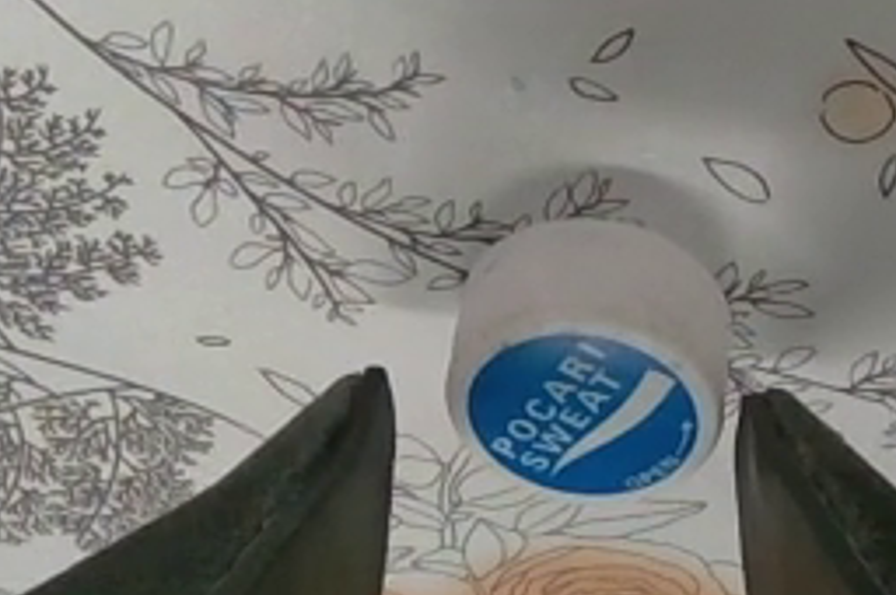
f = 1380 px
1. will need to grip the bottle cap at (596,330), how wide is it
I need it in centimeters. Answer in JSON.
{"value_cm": 2.6}
